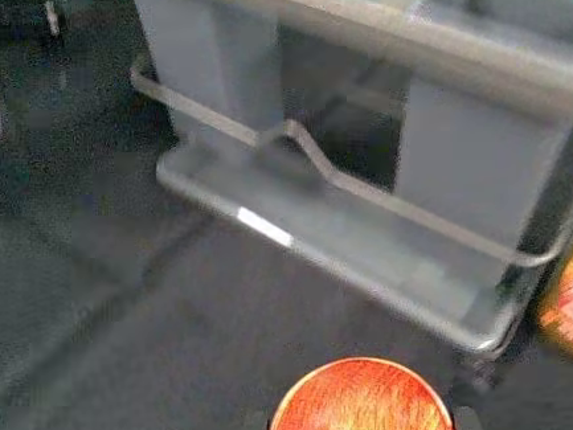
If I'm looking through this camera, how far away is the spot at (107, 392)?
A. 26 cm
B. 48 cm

A.

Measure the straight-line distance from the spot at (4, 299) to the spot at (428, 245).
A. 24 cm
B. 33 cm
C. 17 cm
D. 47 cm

A.

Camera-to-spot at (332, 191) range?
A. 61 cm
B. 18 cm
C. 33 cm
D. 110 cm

C.

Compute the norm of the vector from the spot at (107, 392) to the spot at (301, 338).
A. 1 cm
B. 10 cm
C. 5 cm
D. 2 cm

B.

